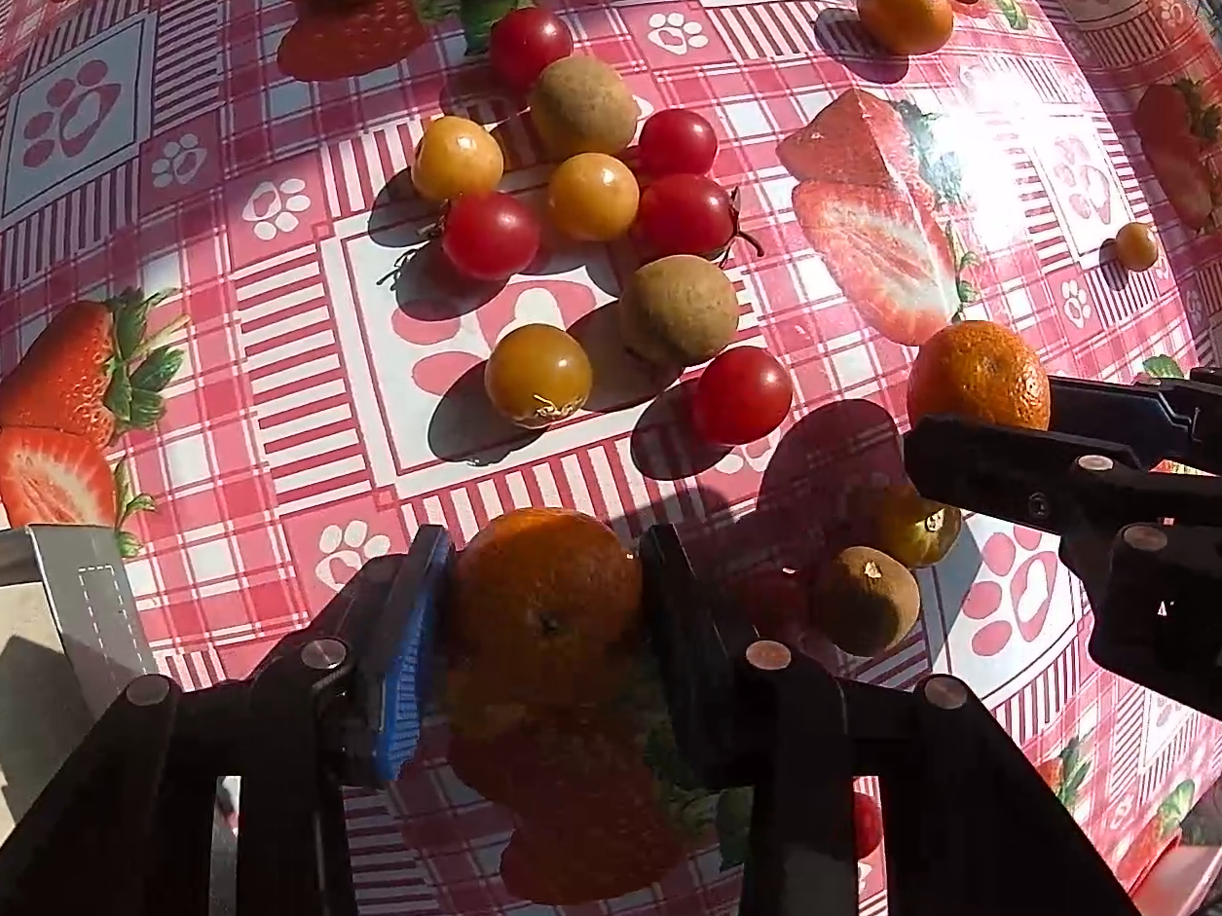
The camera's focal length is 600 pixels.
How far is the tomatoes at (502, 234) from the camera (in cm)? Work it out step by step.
Physical size ≈ 2.3 cm
Endpoints: (441, 238), (541, 233)
Apparent size = √((541 − 441)² + (238 − 233)²) = 100 px
Distance from the camera = focal length × physical size / apparent size = 600 × 2.3 / 100 = 13.8 cm
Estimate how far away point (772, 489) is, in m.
0.143
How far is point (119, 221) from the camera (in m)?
0.145
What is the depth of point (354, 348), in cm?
14.3
